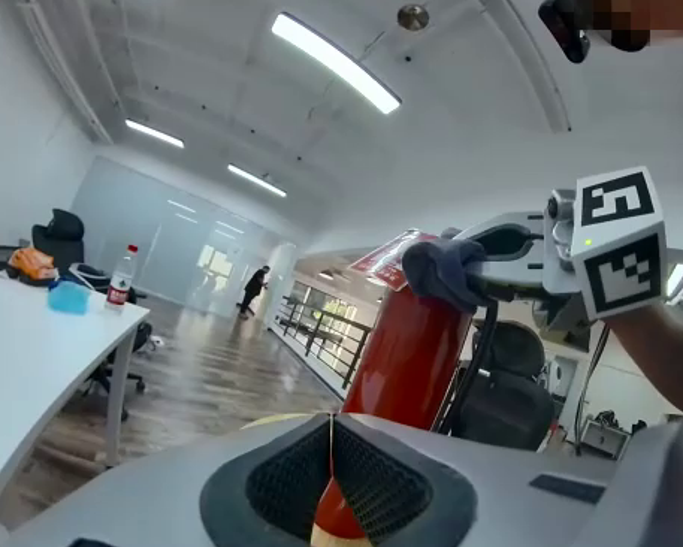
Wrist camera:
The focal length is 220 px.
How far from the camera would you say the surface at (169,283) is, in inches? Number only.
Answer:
159.6
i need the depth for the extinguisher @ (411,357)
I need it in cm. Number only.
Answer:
25.4
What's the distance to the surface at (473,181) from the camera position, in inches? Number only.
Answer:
95.1
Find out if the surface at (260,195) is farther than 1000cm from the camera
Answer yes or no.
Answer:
no
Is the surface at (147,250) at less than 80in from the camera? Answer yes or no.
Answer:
no
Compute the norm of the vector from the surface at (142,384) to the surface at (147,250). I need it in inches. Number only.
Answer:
154.6
